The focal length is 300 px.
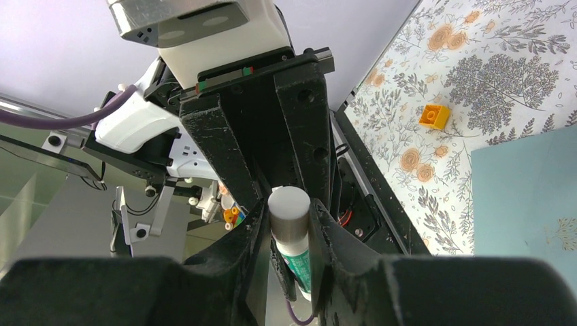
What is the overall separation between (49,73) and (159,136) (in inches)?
15.97

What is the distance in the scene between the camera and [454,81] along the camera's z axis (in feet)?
1.463

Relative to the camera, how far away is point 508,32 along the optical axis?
15.44 inches

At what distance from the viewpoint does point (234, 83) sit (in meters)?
0.138

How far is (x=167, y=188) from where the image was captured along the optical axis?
2.647 ft

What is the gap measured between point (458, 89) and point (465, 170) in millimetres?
131

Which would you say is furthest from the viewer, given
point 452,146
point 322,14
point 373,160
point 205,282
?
point 322,14

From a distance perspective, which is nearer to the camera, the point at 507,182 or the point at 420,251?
the point at 507,182

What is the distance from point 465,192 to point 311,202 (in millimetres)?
327

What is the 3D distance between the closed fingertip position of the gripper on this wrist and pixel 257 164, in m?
0.038

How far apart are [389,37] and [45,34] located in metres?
0.723

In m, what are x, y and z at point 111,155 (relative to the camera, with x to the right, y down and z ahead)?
(-0.246, -0.014, 0.400)

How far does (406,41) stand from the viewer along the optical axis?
1.891ft

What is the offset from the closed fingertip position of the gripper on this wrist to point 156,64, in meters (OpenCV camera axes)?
(-0.130, -0.117, 0.134)

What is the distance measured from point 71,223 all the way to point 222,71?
7.880 ft

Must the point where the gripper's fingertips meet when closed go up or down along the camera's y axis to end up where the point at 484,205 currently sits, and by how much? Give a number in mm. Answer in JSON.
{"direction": "down", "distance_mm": 29}

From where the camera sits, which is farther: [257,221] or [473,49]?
[473,49]

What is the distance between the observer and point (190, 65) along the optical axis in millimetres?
142

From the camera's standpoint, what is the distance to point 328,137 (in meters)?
0.147

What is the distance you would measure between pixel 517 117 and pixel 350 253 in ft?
1.256

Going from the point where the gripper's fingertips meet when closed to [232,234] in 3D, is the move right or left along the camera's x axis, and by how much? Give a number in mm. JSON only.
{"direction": "left", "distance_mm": 18}

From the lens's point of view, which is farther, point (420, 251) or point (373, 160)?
point (373, 160)

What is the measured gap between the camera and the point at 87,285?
3.2cm

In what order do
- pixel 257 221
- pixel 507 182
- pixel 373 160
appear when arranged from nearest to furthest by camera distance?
pixel 257 221 → pixel 507 182 → pixel 373 160

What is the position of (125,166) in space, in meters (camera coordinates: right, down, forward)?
(-0.241, 0.001, 0.426)

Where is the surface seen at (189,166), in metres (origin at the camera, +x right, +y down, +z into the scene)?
(-0.157, 0.001, 0.454)

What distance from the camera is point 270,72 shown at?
136 millimetres
